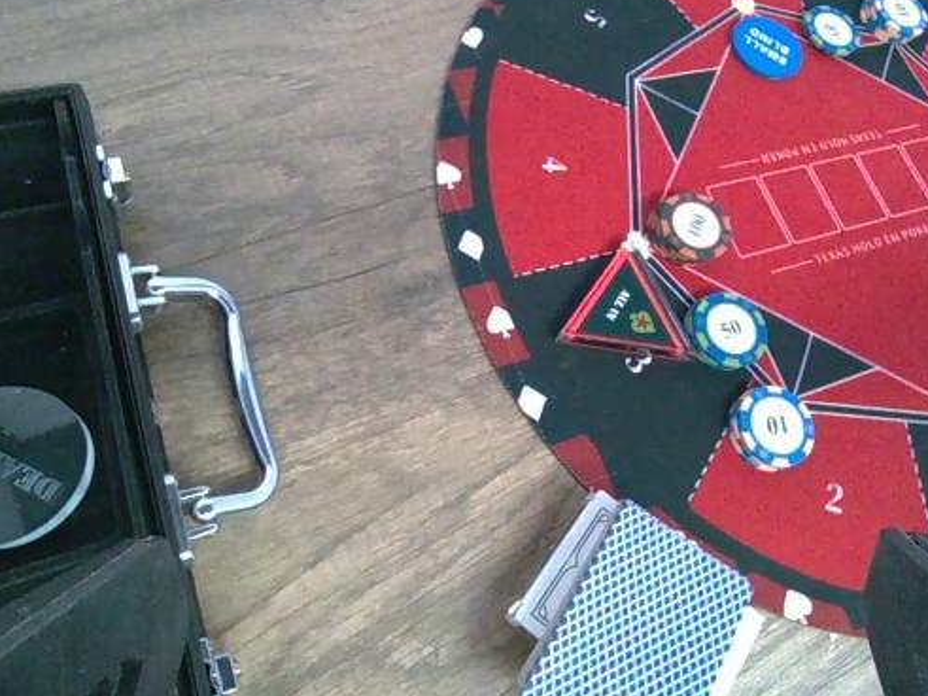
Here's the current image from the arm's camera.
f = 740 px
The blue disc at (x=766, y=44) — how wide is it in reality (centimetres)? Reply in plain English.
4.8 cm

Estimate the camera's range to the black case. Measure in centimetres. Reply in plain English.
About 30.9 cm from the camera.

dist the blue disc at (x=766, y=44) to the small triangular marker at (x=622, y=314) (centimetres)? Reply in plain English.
Close to 22.5 cm.

